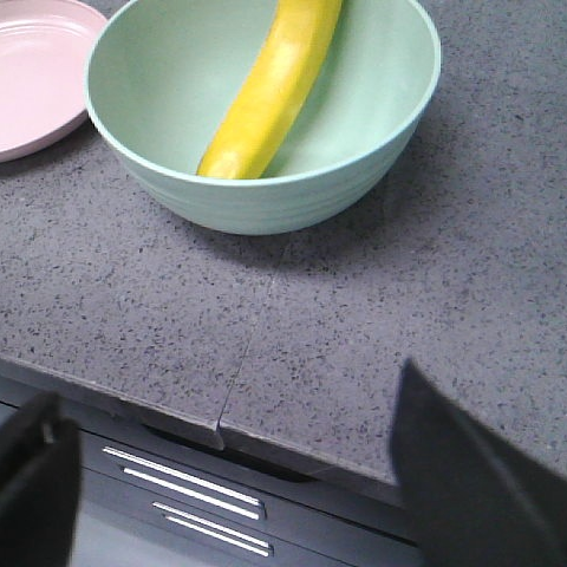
### Before grasping, the arm should get the bowl seen at (169, 64) into the image centre. Should the camera yaw left or right?
left

### If this photo were mirrored left to right, would the part of the bowl seen at (169, 64) end up on the right half?
yes

